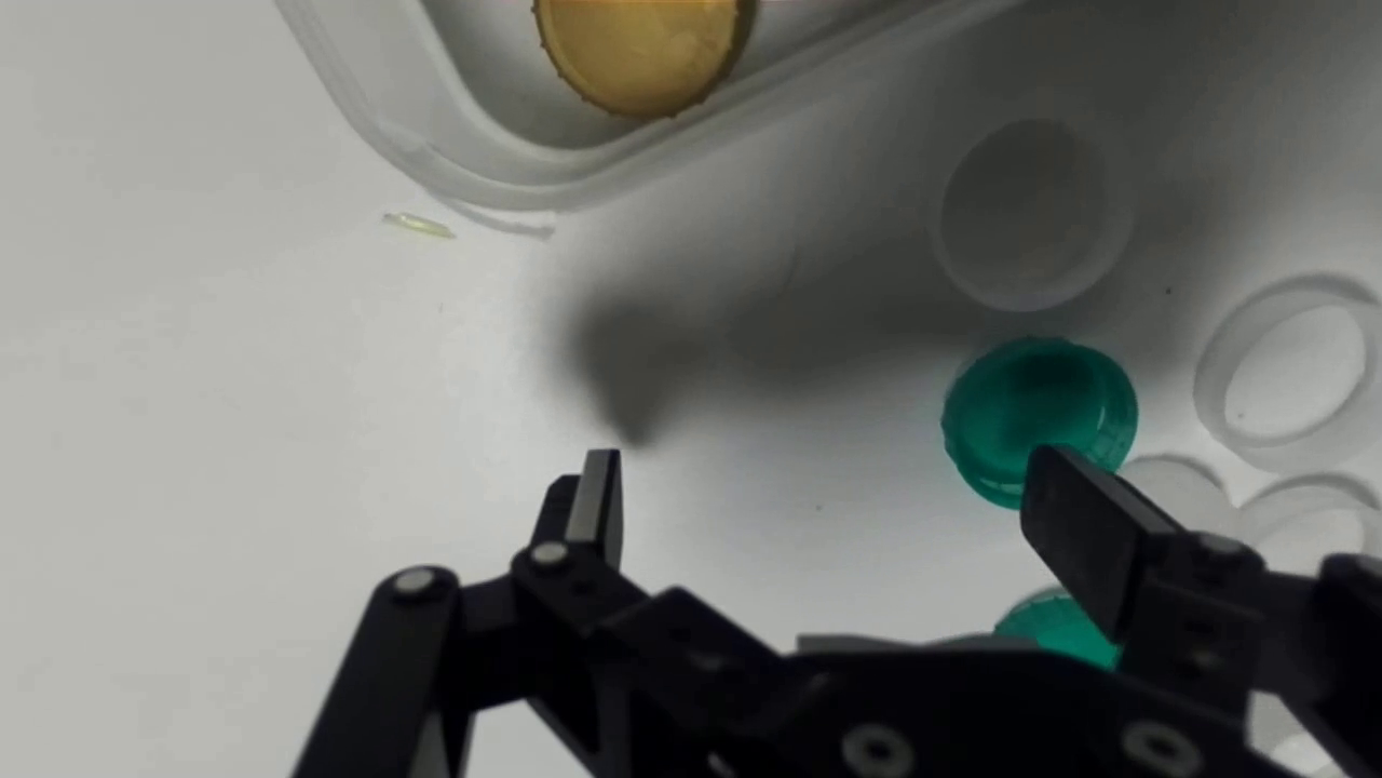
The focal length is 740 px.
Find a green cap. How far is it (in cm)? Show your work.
Position in the image: (1015, 401)
Edges: (945, 450), (1128, 379)
Span in the image = sqrt((1128 - 945)^2 + (450 - 379)^2) = 196 px
Physical span ≈ 4.3 cm
Depth = focal length * physical span / span in the image = 740 * 4.3 / 196 = 16.2 cm
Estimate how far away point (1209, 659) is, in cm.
8.5
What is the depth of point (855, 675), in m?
0.086
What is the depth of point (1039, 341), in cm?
16.5
